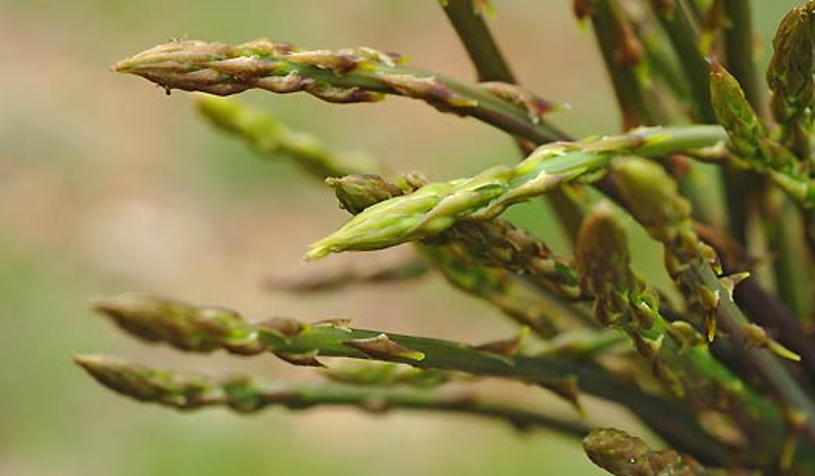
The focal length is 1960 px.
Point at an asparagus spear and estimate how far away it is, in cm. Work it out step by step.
Pixel: (300, 394)
Edges: (75, 361), (586, 426)
Apparent span = √((586 - 75)² + (426 - 361)²) = 515 px
Actual span ≈ 9.6 cm
Distance = focal length · actual span / apparent span = 1960 · 9.6 / 515 = 36.5 cm
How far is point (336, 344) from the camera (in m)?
0.306
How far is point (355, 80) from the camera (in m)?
0.310
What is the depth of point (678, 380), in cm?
32.5
